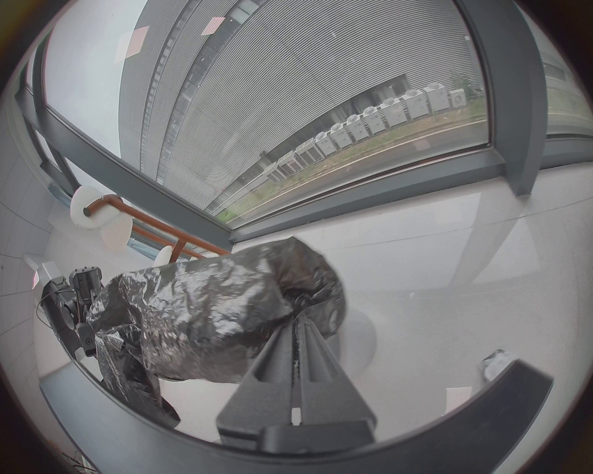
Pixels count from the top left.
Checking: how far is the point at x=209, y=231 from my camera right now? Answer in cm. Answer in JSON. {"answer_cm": 102.1}
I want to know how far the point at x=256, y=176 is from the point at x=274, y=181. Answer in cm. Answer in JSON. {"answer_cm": 8.0}
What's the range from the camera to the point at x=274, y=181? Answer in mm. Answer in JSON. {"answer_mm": 664}
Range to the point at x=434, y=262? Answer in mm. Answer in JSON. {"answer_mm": 316}
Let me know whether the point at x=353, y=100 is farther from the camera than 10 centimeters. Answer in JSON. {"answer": true}
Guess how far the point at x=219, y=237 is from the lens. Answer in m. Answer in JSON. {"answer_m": 1.073}
